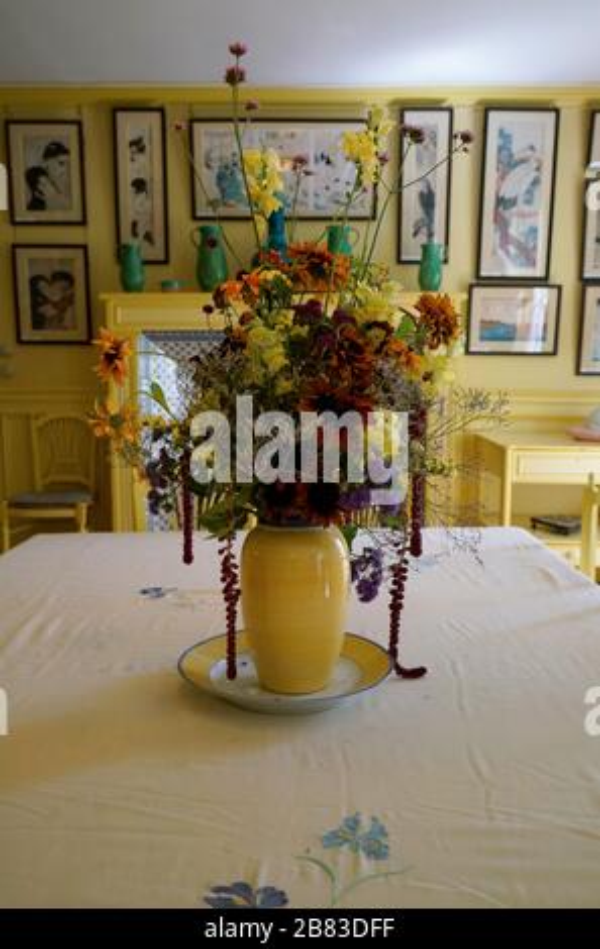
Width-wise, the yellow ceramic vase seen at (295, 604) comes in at 0.15 meters.
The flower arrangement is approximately 0.56 meters in width.
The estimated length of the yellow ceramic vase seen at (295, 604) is 0.24 meters.
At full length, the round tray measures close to 0.31 meters.
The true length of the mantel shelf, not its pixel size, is 1.30 meters.
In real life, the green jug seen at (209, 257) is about 0.25 meters long.
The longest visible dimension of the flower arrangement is 0.83 meters.
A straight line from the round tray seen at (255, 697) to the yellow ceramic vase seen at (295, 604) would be 0.15 meters long.
